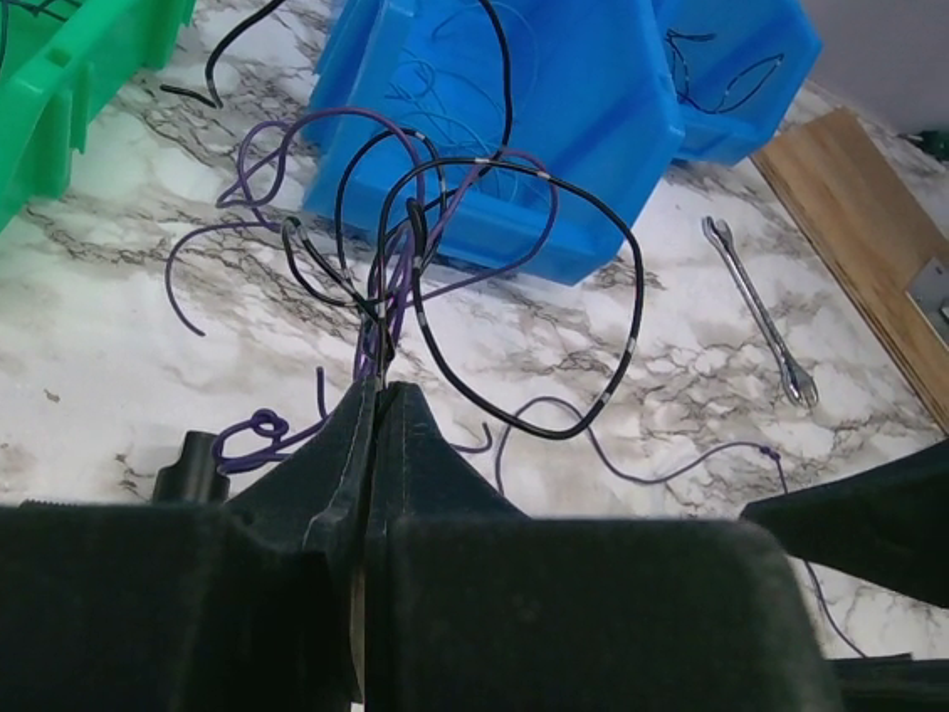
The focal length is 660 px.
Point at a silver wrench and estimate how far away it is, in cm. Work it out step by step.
Location: (798, 383)
Edge pixels: (714, 218), (810, 407)
Apparent size = sqrt((810 - 714)**2 + (407 - 218)**2) = 212 px
True size ~ 15.0 cm
Distance from the camera = focal length * true size / apparent size = 660 * 15.0 / 212 = 46.7 cm
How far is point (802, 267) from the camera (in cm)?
52.6
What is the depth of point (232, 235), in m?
0.298
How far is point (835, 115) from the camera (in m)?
0.657
